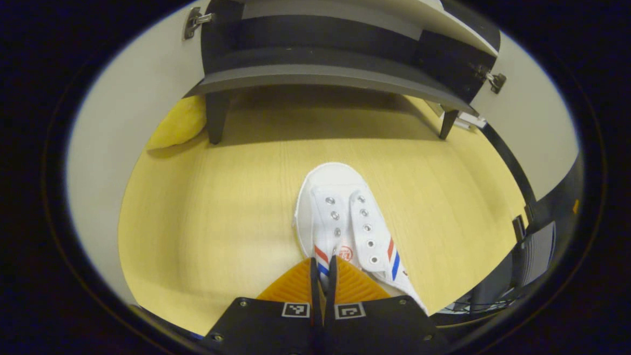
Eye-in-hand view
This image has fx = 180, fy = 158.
Question: Estimate the camera's range to point (448, 151). Report lengths in cm. Round it. Return JSON.
Answer: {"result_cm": 29}

Question: please estimate depth for point (228, 255)
Report lengths in cm. Round it. Return JSON.
Answer: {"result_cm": 15}

Question: quick check: point (274, 163) or point (246, 126) closer to cam? Return JSON.
Answer: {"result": "point (274, 163)"}

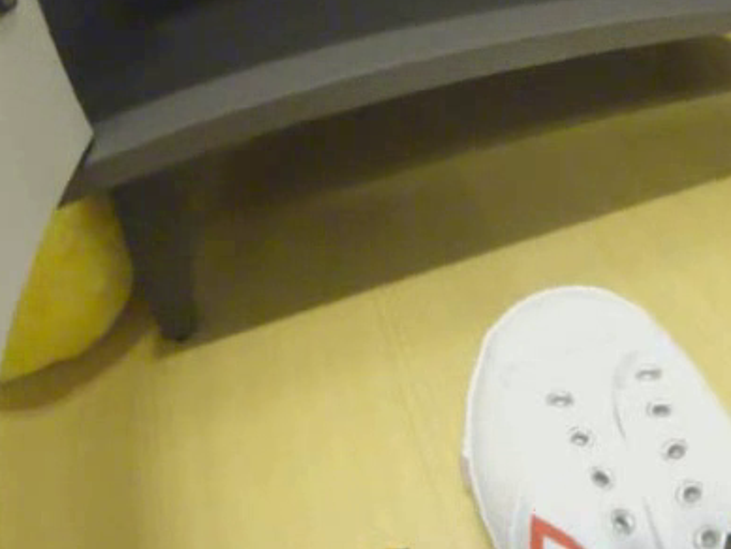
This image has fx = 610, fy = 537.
Question: Estimate the camera's range to point (164, 271). Report lengths in cm. Round it. Return JSON.
Answer: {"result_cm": 29}

Question: please estimate depth for point (470, 94)
Report lengths in cm. Round it. Return JSON.
Answer: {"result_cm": 43}

Question: quick check: point (641, 172) or point (521, 470) closer to cam? Return JSON.
Answer: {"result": "point (521, 470)"}

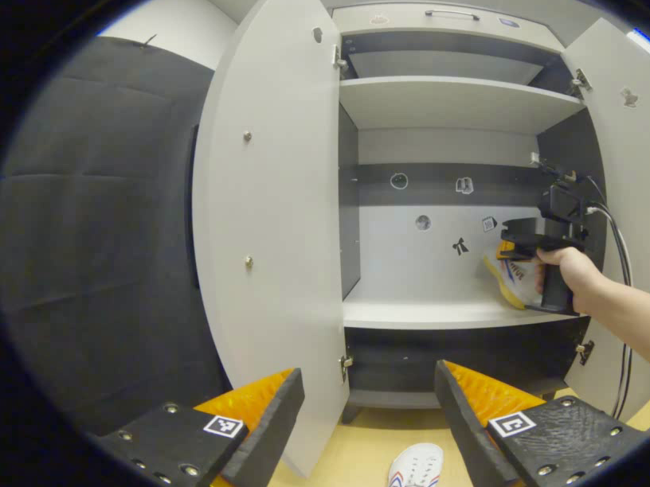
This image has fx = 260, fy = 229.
Question: Estimate the camera's range to point (337, 74). Report lengths in cm. Round it. Return JSON.
Answer: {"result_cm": 33}

Question: please estimate depth for point (330, 217)
Report lengths in cm. Round it. Return JSON.
Answer: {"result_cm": 34}

